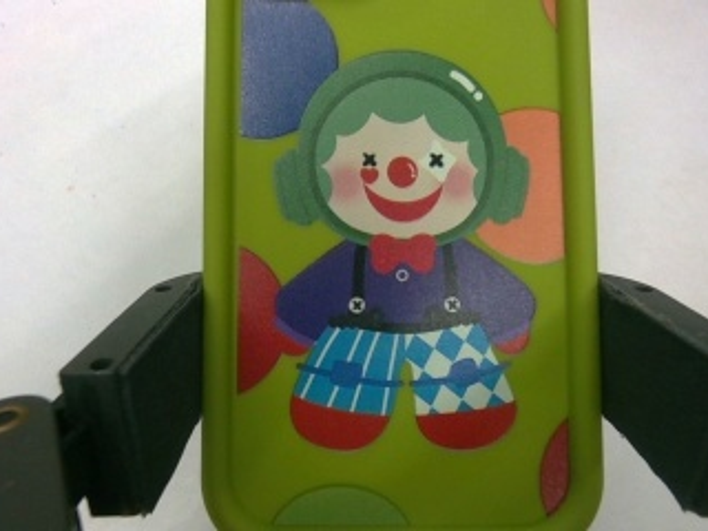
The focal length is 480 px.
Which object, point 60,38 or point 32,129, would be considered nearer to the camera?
point 32,129

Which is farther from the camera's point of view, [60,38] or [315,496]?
[60,38]

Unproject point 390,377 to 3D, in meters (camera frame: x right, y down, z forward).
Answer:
(0.006, 0.019, 0.082)

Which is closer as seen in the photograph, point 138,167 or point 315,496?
point 315,496

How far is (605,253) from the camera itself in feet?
0.569

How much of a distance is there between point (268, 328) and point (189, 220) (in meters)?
0.113

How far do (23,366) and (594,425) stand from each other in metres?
0.166

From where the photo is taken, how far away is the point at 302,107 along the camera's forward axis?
8.4 cm

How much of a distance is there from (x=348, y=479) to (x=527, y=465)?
3.1 centimetres

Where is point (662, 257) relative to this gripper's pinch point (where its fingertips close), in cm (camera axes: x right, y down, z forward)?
(10.2, -1.0, 5.9)

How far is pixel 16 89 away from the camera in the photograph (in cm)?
21.1

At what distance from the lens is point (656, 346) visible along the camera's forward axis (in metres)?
0.071

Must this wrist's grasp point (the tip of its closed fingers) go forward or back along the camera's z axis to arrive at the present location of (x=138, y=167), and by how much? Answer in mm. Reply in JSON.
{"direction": "forward", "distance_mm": 78}

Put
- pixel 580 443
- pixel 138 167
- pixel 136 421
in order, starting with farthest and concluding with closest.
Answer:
1. pixel 138 167
2. pixel 580 443
3. pixel 136 421

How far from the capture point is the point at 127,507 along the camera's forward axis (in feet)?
0.209

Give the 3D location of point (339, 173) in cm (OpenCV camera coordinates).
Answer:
(-0.3, -1.6, 8.4)

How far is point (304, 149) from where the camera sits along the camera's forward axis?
0.084 meters

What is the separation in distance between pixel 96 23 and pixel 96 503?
24.1 centimetres

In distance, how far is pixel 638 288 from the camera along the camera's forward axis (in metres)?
0.085

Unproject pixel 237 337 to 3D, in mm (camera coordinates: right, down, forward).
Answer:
(-20, 12, 83)

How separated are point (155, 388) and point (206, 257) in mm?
24

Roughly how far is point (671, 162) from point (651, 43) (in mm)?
71

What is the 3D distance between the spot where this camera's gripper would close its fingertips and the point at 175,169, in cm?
12.2

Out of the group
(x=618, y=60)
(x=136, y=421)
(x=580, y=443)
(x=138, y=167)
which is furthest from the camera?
(x=618, y=60)

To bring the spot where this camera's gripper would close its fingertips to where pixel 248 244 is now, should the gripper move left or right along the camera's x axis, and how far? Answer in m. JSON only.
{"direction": "left", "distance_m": 0.028}

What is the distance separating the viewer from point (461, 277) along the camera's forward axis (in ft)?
0.273

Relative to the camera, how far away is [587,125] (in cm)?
8.5
